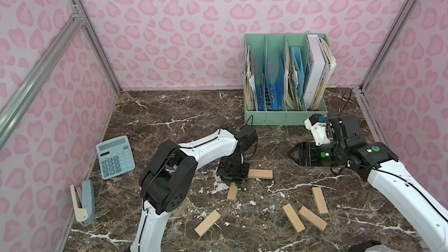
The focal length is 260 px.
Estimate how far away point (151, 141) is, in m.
1.055
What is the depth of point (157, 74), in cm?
122.0
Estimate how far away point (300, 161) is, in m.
0.713
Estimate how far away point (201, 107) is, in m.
1.168
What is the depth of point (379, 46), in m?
1.103
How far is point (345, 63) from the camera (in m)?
1.171
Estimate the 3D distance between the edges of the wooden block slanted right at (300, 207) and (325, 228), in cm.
9.6
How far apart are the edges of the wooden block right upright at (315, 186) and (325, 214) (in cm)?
9.3
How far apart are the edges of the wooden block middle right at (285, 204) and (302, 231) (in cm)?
9.4
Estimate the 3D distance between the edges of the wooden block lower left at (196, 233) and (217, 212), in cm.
9.1
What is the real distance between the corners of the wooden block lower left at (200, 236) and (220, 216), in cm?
8.6
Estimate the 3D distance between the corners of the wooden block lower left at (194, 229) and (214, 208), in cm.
8.7
